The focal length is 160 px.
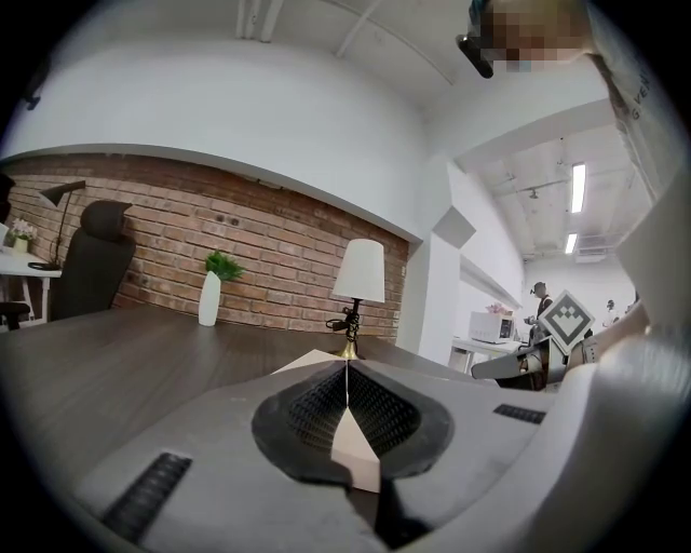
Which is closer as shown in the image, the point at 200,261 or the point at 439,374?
the point at 439,374

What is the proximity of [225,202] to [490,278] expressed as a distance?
2.696 metres

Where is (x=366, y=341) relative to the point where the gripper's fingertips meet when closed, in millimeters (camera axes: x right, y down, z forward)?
(92, 283, 695)

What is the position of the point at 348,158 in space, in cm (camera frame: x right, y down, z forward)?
(0.5, -67.6, 80.8)

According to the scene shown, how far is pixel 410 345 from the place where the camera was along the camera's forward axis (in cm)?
96.6

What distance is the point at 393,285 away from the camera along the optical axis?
1.088 meters

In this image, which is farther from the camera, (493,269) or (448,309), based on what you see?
(493,269)

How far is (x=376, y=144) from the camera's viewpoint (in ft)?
3.019

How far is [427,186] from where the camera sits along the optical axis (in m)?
1.075

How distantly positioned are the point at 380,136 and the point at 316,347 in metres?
1.377

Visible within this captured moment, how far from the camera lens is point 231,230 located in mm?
648

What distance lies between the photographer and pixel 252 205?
2.269 feet

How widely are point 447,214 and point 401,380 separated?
1.155 m

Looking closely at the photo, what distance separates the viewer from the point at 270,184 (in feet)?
2.359

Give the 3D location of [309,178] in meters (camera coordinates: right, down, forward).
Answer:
(-0.181, -0.468, 0.698)

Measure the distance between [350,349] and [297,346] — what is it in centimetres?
22.0

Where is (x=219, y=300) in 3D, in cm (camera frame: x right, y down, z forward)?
(-56.6, 10.7, 61.3)

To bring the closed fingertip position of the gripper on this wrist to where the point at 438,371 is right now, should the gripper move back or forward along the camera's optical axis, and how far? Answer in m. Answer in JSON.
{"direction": "forward", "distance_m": 0.402}

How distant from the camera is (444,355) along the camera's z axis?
104.7 centimetres

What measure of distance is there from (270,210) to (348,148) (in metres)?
0.578

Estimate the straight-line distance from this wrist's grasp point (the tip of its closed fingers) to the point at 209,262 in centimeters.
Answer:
64.7

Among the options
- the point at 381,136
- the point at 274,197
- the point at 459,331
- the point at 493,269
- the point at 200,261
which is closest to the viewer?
the point at 200,261

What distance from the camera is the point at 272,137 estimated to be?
2.013 ft

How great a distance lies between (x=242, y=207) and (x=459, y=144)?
1.644 metres

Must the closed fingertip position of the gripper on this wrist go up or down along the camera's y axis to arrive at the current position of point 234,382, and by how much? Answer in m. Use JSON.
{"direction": "down", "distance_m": 0.167}

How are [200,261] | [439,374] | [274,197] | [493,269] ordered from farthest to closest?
1. [493,269]
2. [274,197]
3. [200,261]
4. [439,374]
